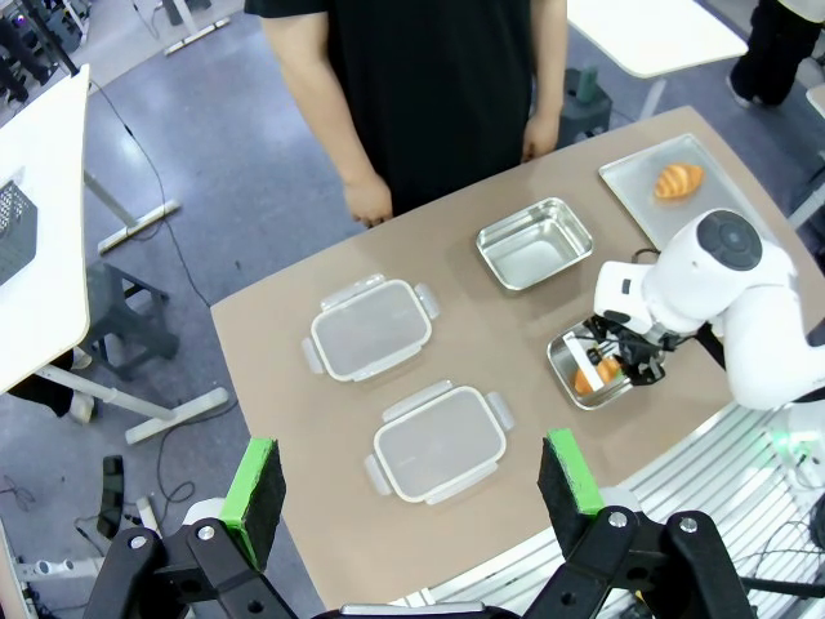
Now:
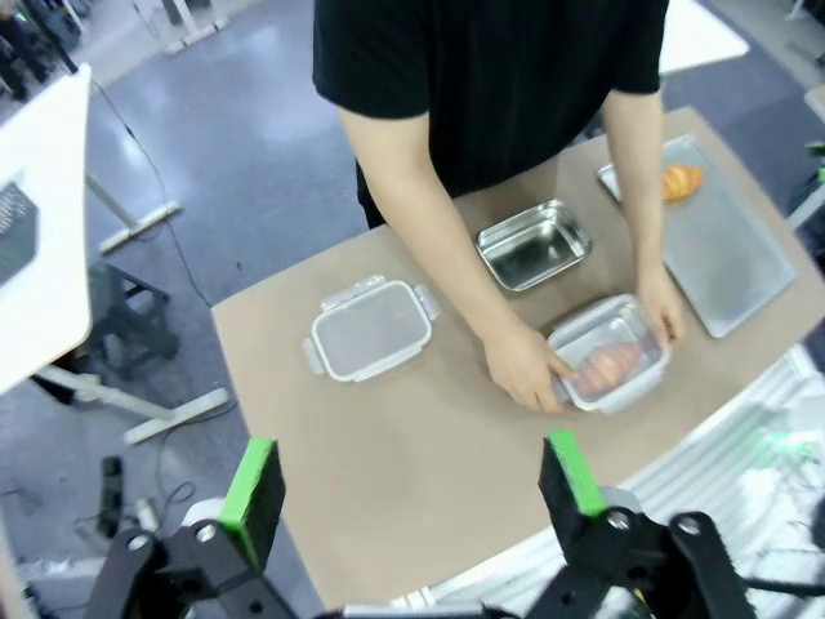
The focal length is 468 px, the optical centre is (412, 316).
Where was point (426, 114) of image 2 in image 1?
moved
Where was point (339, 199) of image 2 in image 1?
[339, 199]
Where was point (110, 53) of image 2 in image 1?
[109, 53]
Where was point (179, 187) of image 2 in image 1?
[178, 186]
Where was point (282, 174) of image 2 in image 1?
[282, 174]
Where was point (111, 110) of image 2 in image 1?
[110, 109]
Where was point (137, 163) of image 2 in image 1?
[136, 162]
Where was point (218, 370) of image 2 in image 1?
[217, 370]
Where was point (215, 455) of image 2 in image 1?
[215, 455]
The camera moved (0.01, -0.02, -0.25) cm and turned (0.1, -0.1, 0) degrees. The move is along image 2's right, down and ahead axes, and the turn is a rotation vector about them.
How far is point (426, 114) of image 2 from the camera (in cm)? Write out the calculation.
In image 1: it moved, so can't triangulate
Depth: about 52.3 cm
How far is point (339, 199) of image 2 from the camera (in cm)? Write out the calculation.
In image 1: (339, 199)
Lens distortion: small
Without the rotation = (339, 199) rotated by (-0.1, 0.1, 0) degrees = (340, 200)
Disparity in x = 340 - 339 = 1 px, too small to triangulate
Depth: about 196.4 cm
